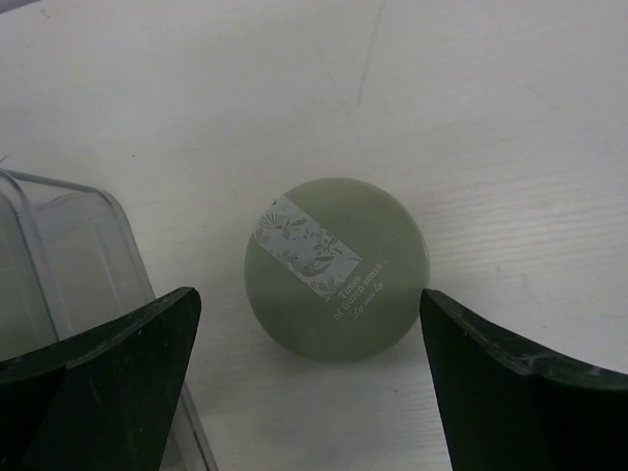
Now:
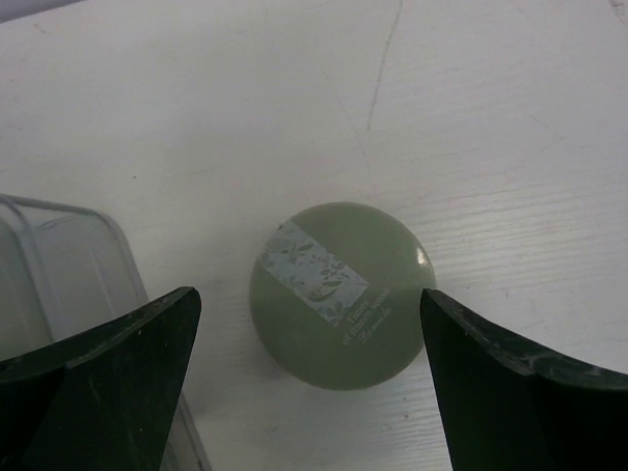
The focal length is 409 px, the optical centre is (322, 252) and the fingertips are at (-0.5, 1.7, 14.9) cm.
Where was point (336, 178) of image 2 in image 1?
[328, 154]
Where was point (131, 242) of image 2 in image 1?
[130, 218]
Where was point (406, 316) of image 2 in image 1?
[397, 293]
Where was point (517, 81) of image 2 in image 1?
[510, 50]
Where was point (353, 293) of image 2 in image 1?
[345, 268]
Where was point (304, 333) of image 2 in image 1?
[298, 308]
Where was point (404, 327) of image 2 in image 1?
[396, 303]
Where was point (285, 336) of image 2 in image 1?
[280, 313]
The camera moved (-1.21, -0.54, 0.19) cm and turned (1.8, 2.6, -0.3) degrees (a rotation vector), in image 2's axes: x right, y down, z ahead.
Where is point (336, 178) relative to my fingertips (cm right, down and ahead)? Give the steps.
Same point in image 1: (328, 154)
Lens distortion: small
With the camera's turn undone = (328, 154) rotated by (-1.8, -2.6, 0.3) degrees = (310, 167)
Shift in x = 310 - 336 = -26 px
Pixels from centre = 310 - 322 = -12 px
Depth = (focal length * move right - pixels from centre * move ahead) / shift = (409 * (-1.21) - (-12) * 0.19) / (-26) = (-494.89 - (-2.28)) / (-26) = -492.61 / (-26) = 18.9 cm
Right of the camera = (x - centre x) * depth / focal length = (336 - 322) * 18.9 / 409 = 0.6 cm
Down from the camera = (y - centre y) * depth / focal length = (178 - 252) * 18.9 / 409 = -3.4 cm
From the fingertips = (right, down, depth) - fingertips = (0.6, -3.4, 18.9) - (-0.5, 1.7, 14.9) = (1.1, -5.1, 4.0) cm
If I closed now, would that point be between the fingertips? no
